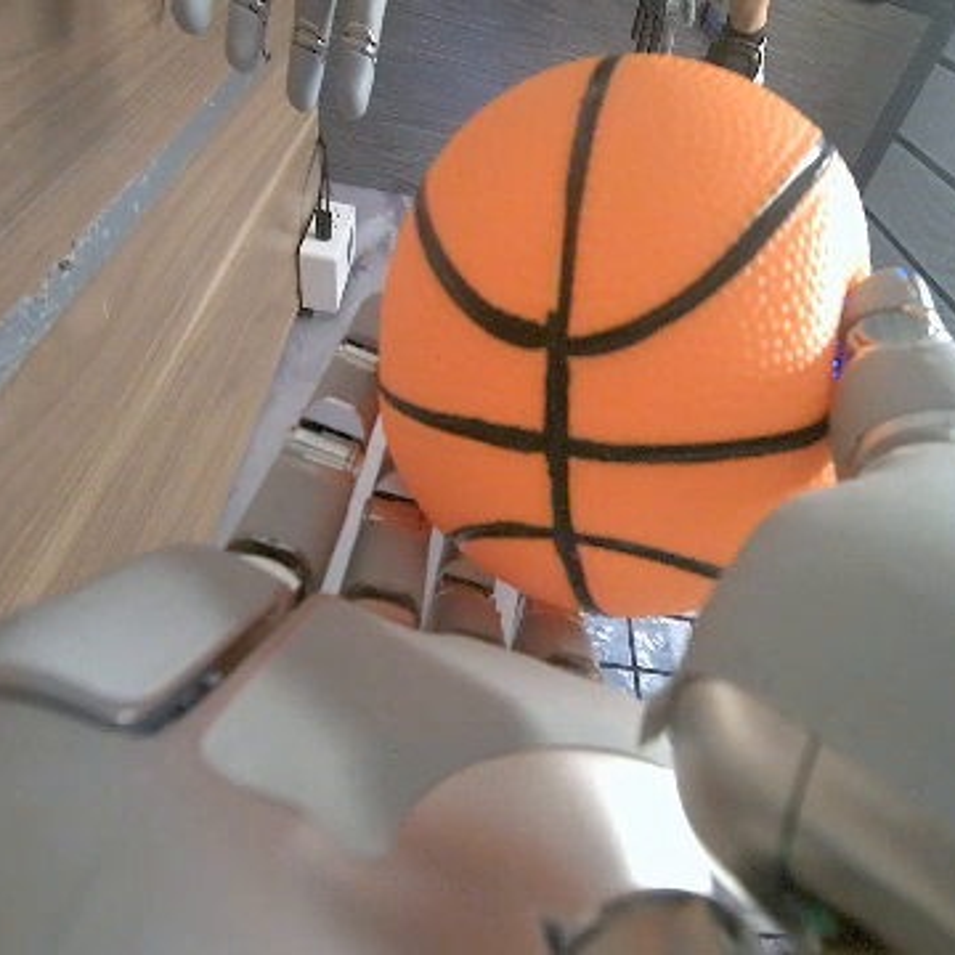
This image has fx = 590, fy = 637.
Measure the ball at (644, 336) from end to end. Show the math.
Actual size ≈ 7.7 cm
Edges: (387, 291), (831, 369)
Size in the image = √((831 - 387)² + (369 - 291)²) = 451 px
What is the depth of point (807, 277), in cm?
8.8
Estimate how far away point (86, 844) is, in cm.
4.5
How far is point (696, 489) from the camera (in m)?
0.095
